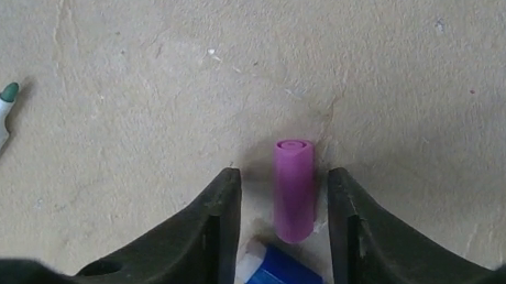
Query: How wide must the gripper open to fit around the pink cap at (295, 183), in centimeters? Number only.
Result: 1.3
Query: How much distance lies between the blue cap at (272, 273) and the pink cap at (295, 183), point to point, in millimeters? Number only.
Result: 31
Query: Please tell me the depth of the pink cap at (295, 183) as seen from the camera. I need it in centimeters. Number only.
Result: 14.5
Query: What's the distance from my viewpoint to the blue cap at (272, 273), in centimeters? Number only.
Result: 15.1
